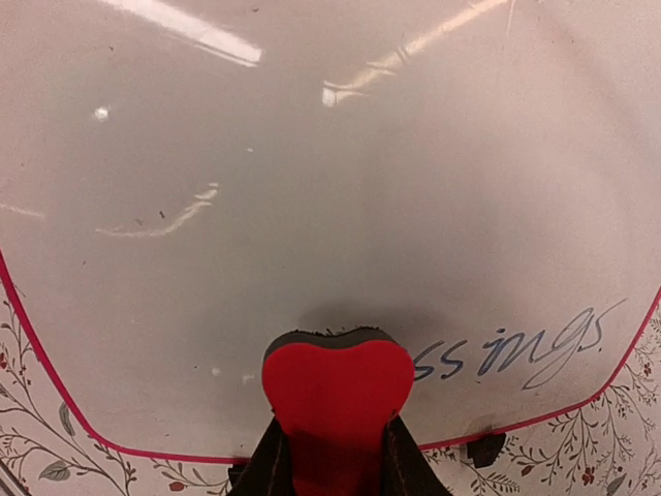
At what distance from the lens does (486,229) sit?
4.60 inches

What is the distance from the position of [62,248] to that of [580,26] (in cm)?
19.9

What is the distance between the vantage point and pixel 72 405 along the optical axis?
137 mm

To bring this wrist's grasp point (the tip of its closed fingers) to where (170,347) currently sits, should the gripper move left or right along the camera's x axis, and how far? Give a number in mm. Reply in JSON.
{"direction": "left", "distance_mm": 65}

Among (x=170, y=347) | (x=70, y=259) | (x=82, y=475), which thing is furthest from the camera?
(x=82, y=475)

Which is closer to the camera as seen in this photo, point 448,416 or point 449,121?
point 449,121

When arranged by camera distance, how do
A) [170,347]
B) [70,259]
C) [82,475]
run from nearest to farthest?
[70,259] < [170,347] < [82,475]

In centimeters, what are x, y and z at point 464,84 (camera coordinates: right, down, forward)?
(3.9, -4.9, 9.3)

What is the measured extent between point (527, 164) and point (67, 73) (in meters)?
0.152

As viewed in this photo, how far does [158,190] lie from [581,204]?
0.155 meters

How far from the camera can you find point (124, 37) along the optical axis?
0.246 ft

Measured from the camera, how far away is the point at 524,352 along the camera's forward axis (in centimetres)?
15.2

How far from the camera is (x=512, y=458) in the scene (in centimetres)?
20.4

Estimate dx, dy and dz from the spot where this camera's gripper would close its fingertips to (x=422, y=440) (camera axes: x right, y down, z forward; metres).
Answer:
(0.050, 0.059, 0.083)

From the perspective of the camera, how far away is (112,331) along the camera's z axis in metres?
0.119

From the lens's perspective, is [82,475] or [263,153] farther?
[82,475]

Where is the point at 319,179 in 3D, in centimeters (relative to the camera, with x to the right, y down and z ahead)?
(-0.4, -2.0, 10.2)

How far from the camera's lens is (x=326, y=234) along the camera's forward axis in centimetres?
11.1

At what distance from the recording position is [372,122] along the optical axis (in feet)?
0.315

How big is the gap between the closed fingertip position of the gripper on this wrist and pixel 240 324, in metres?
0.052

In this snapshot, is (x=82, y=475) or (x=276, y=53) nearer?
(x=276, y=53)

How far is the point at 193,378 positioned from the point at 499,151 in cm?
14.6

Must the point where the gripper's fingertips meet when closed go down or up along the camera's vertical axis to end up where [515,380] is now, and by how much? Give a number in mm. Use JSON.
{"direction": "down", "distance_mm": 20}

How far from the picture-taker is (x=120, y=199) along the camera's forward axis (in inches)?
3.82

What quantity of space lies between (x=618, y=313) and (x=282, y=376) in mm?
190

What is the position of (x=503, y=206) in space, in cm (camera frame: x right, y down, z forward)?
(6.0, -1.4, 11.3)

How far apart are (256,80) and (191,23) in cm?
2.5
